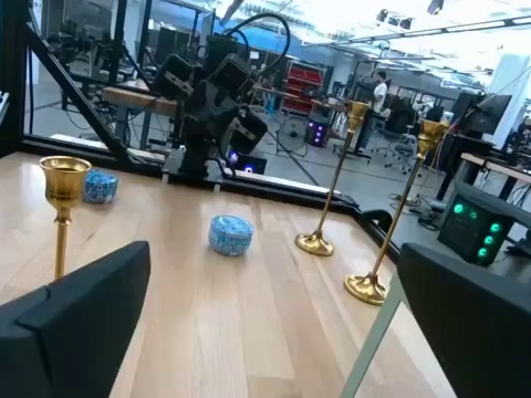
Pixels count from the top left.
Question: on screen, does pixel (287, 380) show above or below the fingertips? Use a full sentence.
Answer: In the image, pixel (287, 380) is below the fingertips.

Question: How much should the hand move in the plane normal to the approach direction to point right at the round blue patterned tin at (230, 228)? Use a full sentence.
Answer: It's 0.031 m left and 0.159 m down in the gripper's frame.

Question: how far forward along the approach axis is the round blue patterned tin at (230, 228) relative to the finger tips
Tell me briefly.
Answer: Estimated 0.355 m.

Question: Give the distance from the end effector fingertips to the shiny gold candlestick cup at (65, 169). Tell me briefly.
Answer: My estimate: 0.190 m.

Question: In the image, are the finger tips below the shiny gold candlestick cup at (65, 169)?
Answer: Yes.

